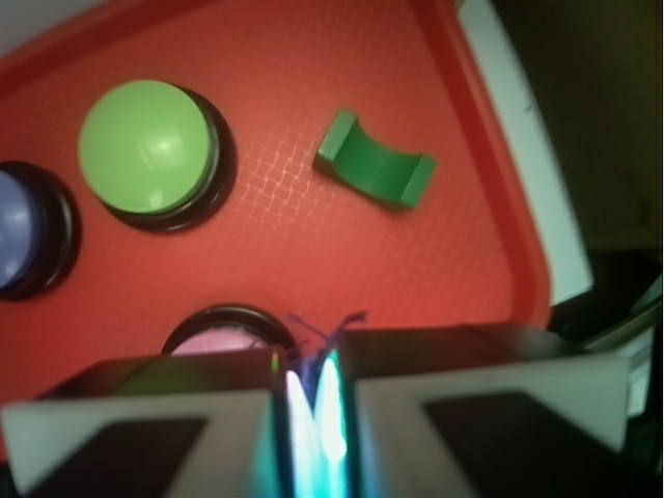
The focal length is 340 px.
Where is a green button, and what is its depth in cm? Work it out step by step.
Position in the image: (143, 140)
Endpoints: (145, 81), (145, 213)
Size in the image = 213 - 81 = 132 px
Actual size ≈ 6.8 cm
Depth = focal length × actual size / size in the image = 340 × 6.8 / 132 = 17.5 cm
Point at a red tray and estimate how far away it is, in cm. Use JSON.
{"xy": [296, 244], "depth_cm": 20.8}
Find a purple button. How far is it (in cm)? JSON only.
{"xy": [19, 215], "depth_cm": 17.1}
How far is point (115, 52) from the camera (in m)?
0.202
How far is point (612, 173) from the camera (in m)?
0.224
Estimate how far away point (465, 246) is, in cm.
21.3
